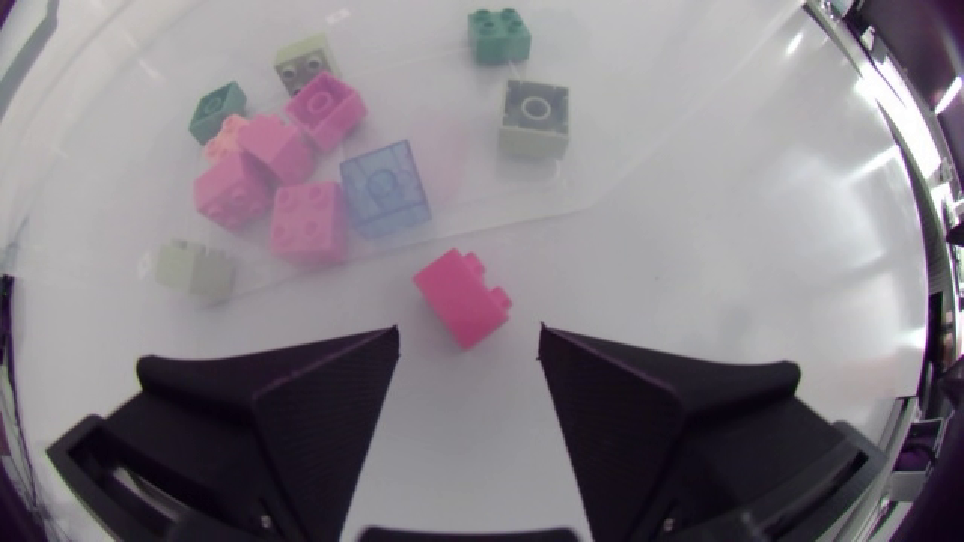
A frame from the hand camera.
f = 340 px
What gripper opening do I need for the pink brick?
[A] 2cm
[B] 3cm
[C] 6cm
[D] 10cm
A
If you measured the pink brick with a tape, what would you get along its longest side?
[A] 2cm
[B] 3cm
B
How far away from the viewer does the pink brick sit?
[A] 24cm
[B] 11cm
B
